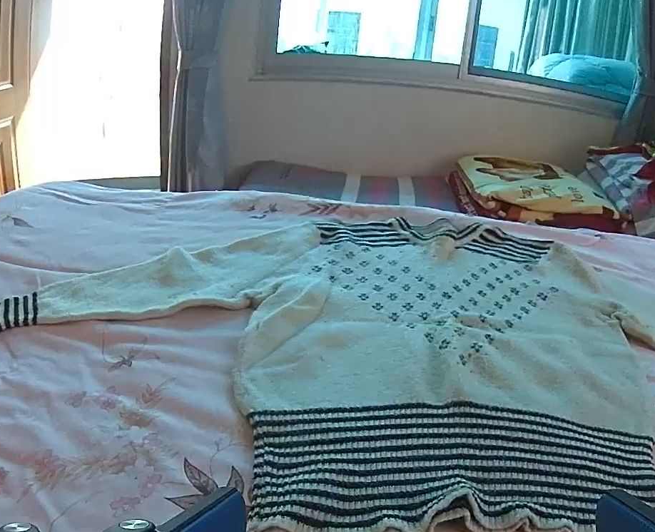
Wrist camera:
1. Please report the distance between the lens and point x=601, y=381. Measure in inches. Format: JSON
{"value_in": 17.1}
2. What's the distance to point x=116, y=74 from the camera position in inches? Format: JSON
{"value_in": 101.3}
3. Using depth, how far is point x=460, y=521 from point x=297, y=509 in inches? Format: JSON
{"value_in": 4.1}
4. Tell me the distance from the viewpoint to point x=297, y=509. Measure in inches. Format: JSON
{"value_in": 12.0}
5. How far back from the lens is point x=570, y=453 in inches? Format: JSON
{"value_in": 13.9}
